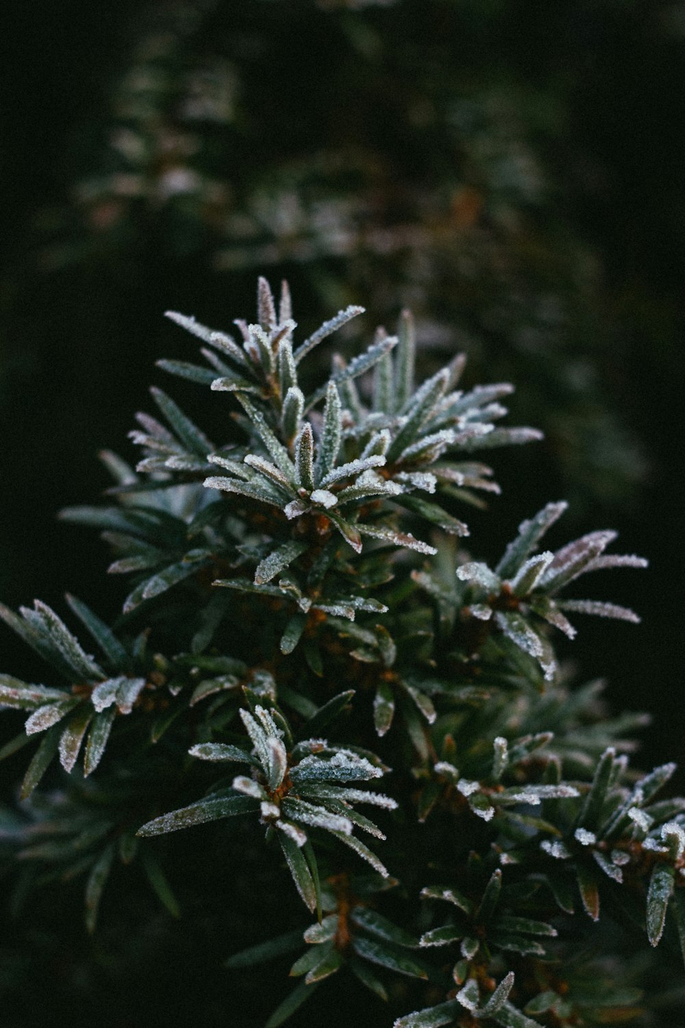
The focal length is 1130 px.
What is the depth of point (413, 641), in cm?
24.3
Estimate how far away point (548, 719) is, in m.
0.289
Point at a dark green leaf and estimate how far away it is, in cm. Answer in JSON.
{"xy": [199, 814], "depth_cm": 20.7}
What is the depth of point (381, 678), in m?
0.244
